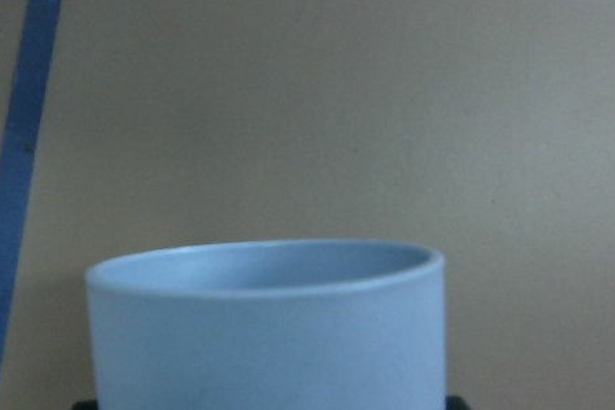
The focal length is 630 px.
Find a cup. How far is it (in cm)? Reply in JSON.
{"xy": [271, 372], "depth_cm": 11.9}
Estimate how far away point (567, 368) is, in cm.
21.0
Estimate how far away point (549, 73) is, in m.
0.219
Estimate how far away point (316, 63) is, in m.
0.201
